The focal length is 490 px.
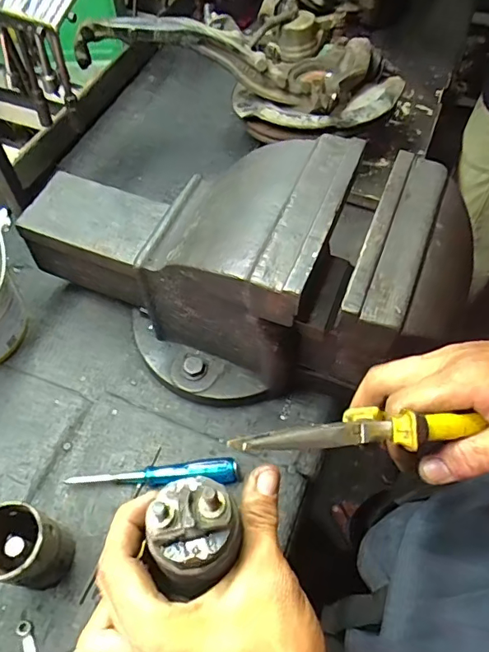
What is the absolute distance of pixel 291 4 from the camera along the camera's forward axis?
0.790 metres

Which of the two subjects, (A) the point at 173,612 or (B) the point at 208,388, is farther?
(B) the point at 208,388

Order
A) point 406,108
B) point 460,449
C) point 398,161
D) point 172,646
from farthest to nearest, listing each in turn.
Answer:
1. point 406,108
2. point 398,161
3. point 460,449
4. point 172,646

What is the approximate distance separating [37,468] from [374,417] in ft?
1.466

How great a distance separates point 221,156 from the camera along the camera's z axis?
0.860 m

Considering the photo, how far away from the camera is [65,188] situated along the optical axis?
2.008 ft

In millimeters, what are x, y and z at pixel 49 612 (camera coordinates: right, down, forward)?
(-204, 301, 510)

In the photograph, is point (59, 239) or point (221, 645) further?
point (59, 239)

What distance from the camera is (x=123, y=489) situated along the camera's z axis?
568 millimetres

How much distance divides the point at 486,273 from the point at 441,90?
0.546m

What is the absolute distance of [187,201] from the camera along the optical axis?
546mm

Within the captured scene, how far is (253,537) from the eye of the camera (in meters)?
0.265

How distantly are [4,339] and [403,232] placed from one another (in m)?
0.510

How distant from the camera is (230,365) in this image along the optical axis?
0.615 metres

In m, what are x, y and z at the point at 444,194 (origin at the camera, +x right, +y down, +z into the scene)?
(0.183, -0.121, 0.446)

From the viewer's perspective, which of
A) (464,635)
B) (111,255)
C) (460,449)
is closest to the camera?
(460,449)

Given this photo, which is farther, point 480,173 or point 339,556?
point 339,556

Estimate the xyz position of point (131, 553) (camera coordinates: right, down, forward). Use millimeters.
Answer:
(-58, 117, 250)

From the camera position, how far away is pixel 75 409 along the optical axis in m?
0.623

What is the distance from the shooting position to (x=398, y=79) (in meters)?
0.757

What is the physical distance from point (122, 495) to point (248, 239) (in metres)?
0.340

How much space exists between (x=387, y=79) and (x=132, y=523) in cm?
74.1

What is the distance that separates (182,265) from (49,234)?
22.3cm
